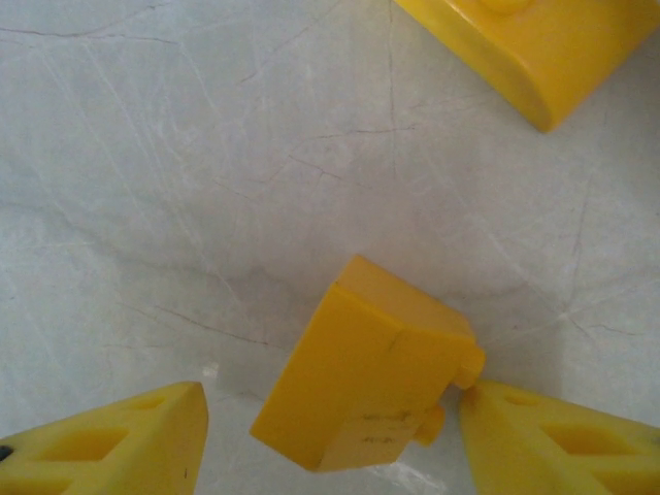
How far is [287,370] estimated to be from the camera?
68 millimetres

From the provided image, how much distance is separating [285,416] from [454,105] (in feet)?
0.229

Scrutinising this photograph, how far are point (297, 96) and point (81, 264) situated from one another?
0.073 metres

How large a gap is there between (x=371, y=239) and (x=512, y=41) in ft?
0.152

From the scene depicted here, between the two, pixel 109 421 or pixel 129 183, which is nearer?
pixel 109 421

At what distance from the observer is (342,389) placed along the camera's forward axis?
6.6 centimetres

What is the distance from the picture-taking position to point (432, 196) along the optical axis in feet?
0.291

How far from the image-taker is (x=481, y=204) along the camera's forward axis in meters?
0.087

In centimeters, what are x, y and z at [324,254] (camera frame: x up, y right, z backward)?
(-0.1, 0.0, -9.5)

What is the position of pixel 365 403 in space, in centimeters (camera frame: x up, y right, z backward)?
(-2.6, 0.7, -6.8)

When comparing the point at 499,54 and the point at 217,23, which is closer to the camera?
the point at 499,54

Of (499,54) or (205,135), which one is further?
(205,135)

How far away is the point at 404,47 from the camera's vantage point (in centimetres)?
8.5

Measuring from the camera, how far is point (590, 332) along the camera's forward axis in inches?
3.41

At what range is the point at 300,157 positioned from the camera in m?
0.093

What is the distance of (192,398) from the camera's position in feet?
0.279

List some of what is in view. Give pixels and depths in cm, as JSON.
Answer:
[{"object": "yellow lego", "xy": [366, 382], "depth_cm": 6.6}]

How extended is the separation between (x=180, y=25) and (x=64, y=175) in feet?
0.162
